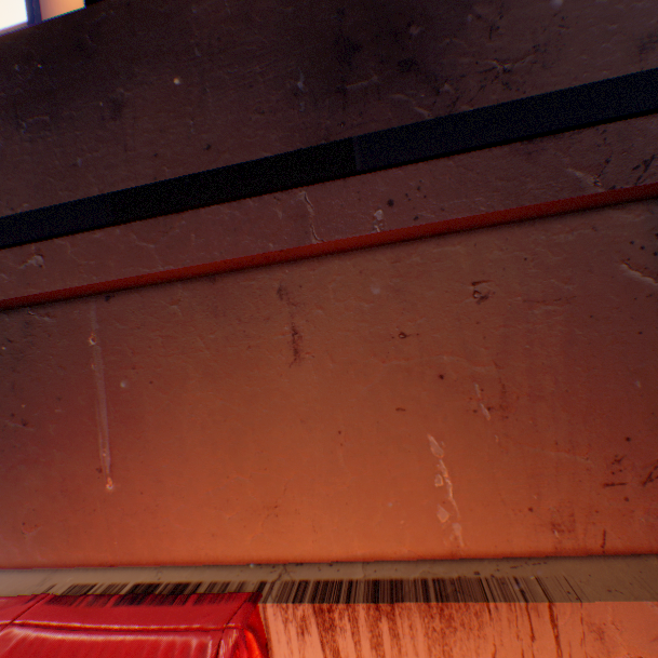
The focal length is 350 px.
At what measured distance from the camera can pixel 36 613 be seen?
1.75 meters

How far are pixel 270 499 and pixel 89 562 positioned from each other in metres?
1.26

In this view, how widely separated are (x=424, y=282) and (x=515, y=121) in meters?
0.76

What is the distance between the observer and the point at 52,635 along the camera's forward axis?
1.60 metres

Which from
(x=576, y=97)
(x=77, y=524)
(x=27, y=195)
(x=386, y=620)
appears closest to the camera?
(x=576, y=97)

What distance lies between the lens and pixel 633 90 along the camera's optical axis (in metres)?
1.34

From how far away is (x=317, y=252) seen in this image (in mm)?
1736

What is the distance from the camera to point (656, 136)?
133 cm

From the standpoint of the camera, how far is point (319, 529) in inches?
74.0

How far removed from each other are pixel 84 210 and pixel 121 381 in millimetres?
967

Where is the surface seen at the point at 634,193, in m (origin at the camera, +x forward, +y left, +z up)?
(1.45, -1.29, 0.57)

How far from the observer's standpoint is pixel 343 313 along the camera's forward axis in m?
1.84

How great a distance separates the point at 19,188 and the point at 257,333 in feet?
4.75

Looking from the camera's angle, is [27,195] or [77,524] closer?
[27,195]

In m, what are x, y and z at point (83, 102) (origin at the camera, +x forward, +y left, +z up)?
(1.76, 1.24, 1.14)

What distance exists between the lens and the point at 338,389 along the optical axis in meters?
1.85

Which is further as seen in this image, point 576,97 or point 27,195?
point 27,195

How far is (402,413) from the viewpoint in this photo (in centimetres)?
179

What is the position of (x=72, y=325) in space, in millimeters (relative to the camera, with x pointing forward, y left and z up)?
(2118, 1558, 20)

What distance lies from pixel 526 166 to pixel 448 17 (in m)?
0.72

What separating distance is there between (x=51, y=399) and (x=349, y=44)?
255 cm

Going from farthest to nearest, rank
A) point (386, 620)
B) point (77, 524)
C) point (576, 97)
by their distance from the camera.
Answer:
point (77, 524) → point (386, 620) → point (576, 97)

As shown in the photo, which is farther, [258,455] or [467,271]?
[258,455]
